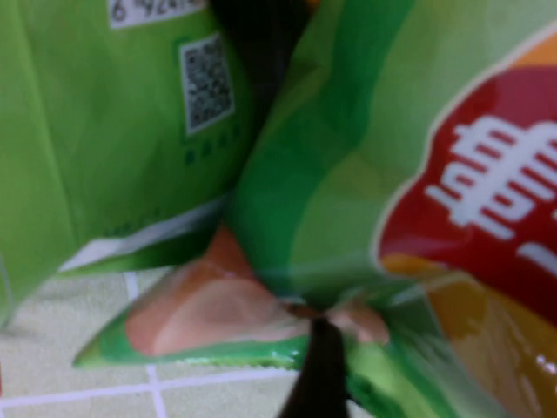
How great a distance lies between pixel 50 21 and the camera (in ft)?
0.208

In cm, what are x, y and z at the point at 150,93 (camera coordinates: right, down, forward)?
(-1.8, -1.9, 7.8)

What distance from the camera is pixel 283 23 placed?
5.04 inches

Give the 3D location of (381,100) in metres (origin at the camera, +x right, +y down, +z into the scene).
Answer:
(0.017, -0.019, 0.084)

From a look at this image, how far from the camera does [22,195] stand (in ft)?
0.224

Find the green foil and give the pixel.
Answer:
(348,217)

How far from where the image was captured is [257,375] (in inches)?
6.07

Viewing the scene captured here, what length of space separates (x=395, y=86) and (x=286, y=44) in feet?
0.180

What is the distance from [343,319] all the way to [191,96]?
0.153 ft

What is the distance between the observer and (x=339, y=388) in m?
0.085

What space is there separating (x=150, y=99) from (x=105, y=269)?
0.041 metres

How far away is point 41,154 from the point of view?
6.8 cm

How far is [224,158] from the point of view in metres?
0.097

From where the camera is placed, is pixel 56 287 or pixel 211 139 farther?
pixel 56 287

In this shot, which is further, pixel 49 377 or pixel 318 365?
pixel 49 377

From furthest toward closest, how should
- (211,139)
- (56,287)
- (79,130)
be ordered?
(56,287) > (211,139) > (79,130)

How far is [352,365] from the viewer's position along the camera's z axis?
0.317ft
